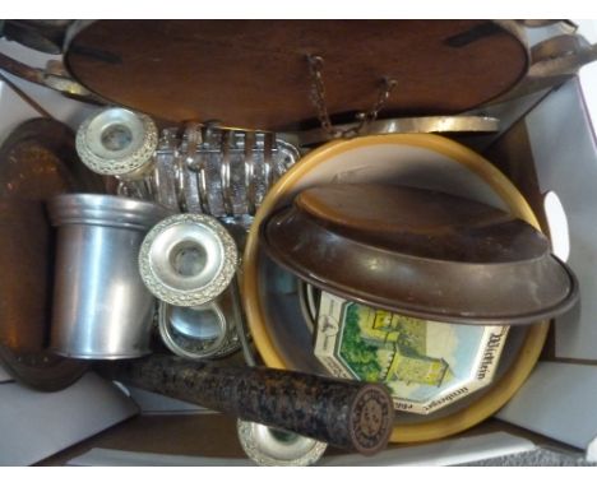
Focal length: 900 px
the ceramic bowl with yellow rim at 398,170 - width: 242 millimetres.
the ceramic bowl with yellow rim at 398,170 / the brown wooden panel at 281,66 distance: 155 millimetres.
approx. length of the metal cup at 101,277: 122 millimetres.
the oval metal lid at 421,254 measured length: 209 millimetres.
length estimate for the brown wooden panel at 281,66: 304 millimetres.
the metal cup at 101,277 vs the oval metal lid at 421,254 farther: The metal cup.
